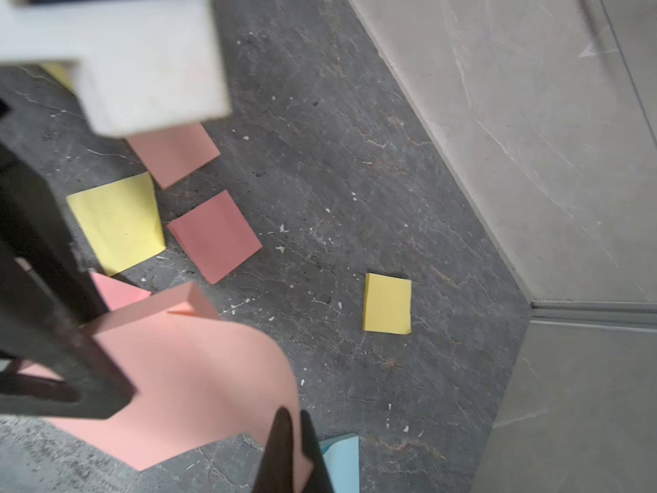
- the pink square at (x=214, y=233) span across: 0.07 metres
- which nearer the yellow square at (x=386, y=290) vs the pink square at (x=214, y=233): the pink square
